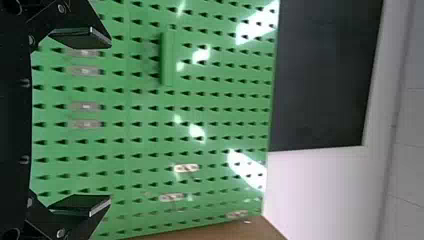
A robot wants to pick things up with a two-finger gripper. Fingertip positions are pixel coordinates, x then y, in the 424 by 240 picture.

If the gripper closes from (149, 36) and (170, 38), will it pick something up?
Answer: No

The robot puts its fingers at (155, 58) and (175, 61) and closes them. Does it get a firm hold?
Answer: Yes

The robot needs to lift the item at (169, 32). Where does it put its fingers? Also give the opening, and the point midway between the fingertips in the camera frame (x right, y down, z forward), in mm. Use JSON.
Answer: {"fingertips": [[157, 58], [174, 60]], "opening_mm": 49, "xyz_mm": [-134, -182, 623]}

